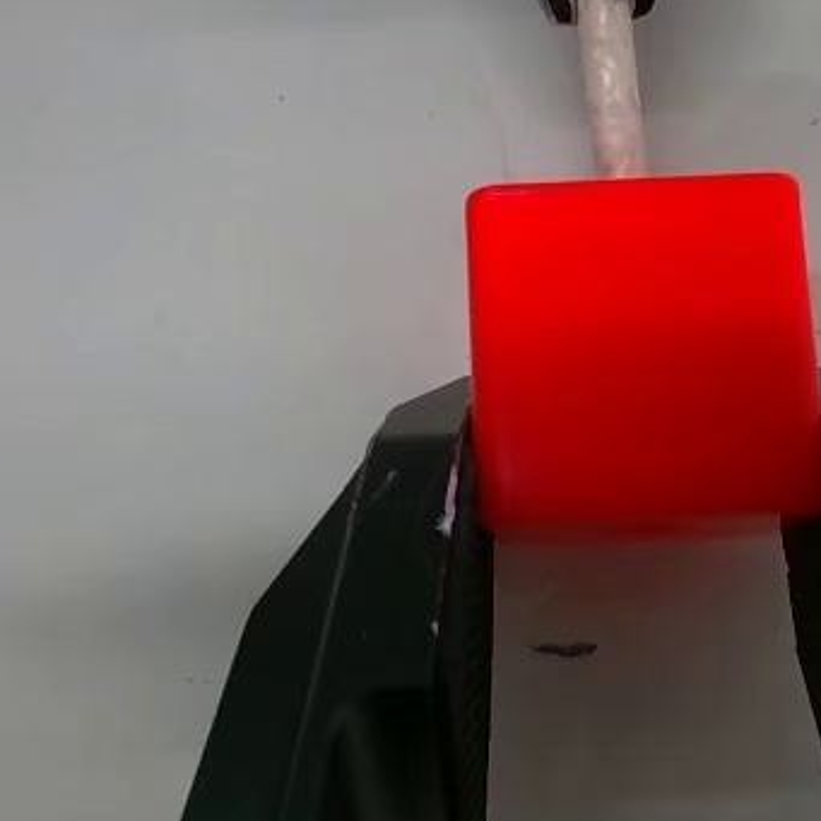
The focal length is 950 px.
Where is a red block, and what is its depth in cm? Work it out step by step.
Position in the image: (644, 347)
Endpoints: (635, 178), (655, 522)
Apparent size = √((655 - 635)² + (522 - 178)²) = 345 px
Physical size ≈ 2.8 cm
Depth = focal length × physical size / apparent size = 950 × 2.8 / 345 = 7.7 cm
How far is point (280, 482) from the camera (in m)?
0.10
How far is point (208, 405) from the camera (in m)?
0.10
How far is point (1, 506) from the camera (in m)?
0.10
